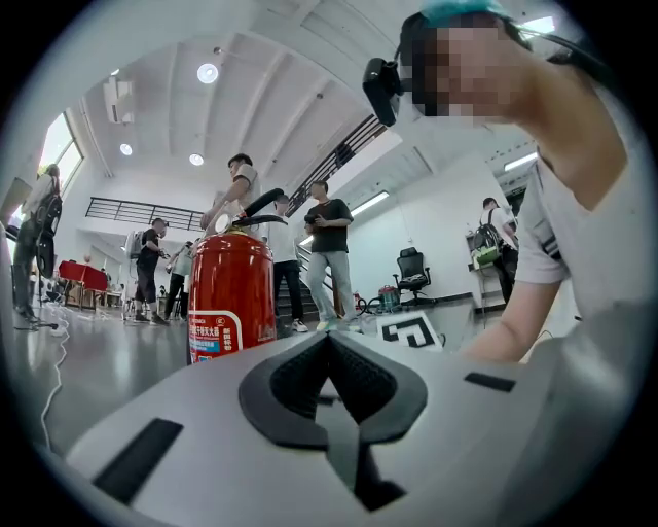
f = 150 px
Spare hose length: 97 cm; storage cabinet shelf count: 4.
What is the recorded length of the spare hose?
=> 97 cm
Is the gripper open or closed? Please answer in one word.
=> Open
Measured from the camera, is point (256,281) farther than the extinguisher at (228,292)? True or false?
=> True.
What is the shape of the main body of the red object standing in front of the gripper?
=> Its main body is cylindrical.
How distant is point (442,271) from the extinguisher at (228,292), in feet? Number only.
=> 10.6
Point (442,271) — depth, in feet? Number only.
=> 8.2
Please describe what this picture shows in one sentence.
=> A fisheye view from a gripper shows a red fire extinguisher in a bright, high-ceilinged indoor space, with a person wearing head-mounted gear close by on the right and several other people in the background.
